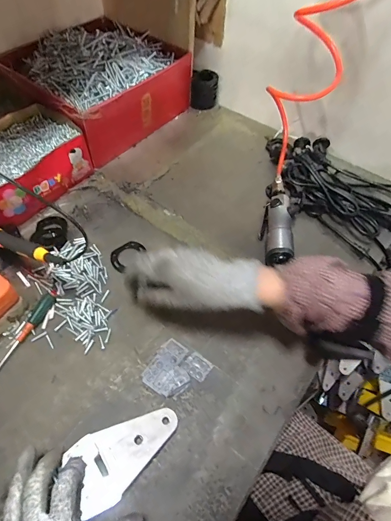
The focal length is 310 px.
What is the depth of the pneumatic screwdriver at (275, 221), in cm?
53.1
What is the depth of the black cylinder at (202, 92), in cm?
71.3
